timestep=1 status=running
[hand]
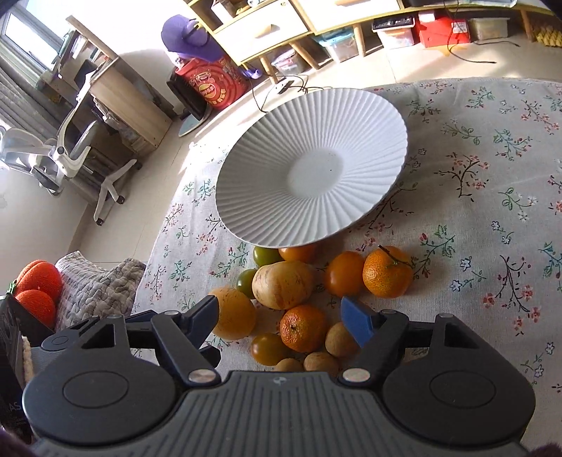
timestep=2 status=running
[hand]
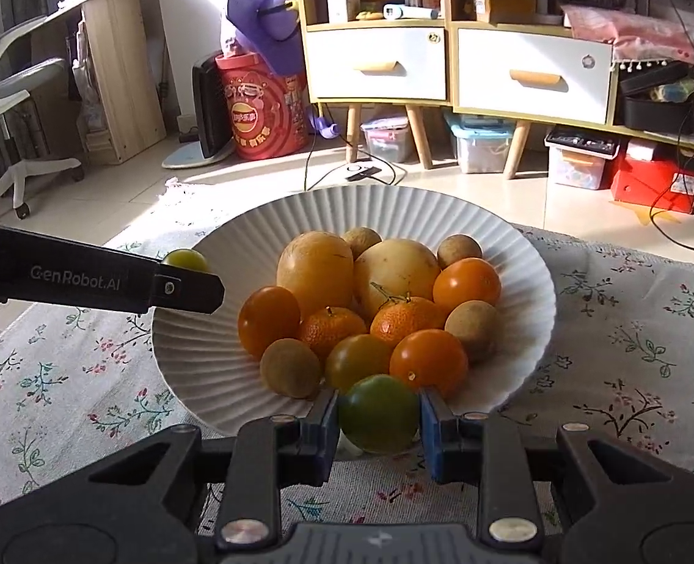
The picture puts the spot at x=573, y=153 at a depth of 0.980 m.
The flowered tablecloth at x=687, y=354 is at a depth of 0.205 m.
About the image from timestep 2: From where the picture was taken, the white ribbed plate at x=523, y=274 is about 0.228 m away.
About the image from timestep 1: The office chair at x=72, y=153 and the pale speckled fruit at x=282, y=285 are 1.732 m apart.
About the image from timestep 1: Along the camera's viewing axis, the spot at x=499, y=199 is 0.158 m out.
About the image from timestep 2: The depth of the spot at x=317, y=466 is 0.092 m.
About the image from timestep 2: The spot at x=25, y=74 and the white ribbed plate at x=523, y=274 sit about 1.771 m from each other.
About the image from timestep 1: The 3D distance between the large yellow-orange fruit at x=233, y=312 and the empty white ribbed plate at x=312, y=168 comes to 0.171 m.
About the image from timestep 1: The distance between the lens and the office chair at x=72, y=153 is 1.191 m.
